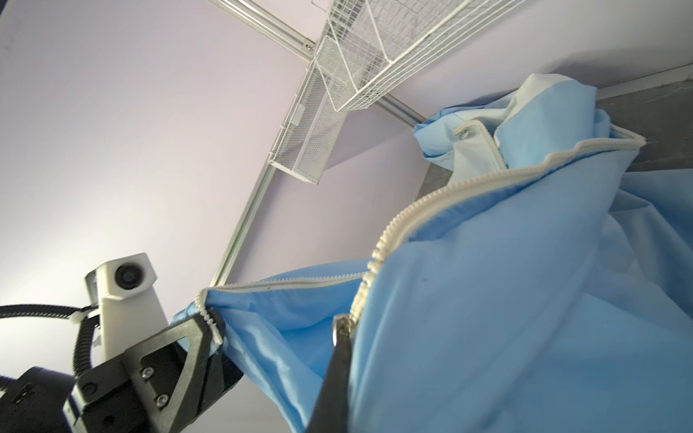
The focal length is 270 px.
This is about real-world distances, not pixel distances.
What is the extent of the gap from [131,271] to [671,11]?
0.589 meters

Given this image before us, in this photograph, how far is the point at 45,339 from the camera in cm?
58.3

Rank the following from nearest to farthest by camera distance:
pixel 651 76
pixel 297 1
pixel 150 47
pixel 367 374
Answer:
pixel 367 374
pixel 651 76
pixel 297 1
pixel 150 47

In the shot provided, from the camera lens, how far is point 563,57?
379 mm

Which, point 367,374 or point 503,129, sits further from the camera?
point 503,129

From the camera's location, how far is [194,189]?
0.621 meters

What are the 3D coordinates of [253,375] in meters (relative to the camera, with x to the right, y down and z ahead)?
(-0.053, 0.084, 0.160)

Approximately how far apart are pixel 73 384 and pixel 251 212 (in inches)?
17.79

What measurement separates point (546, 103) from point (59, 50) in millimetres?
868

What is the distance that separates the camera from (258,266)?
69.8cm

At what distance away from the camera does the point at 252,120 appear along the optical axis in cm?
63.5

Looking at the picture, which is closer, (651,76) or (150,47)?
(651,76)

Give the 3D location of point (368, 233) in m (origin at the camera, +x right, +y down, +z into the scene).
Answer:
(0.066, 0.042, 0.775)

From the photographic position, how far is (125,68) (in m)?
0.558

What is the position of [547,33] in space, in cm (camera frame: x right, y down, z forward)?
(28.3, -24.1, 35.7)

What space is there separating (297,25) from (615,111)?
0.595 meters

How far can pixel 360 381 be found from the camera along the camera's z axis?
0.250 ft

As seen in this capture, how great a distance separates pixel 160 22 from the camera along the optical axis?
1.846 ft

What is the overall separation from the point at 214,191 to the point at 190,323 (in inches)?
20.15

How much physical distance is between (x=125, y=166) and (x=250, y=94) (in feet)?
0.984

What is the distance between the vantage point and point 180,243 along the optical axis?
0.628m

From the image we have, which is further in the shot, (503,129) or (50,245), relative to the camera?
(50,245)

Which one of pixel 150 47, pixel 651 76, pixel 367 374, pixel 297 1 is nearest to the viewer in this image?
pixel 367 374
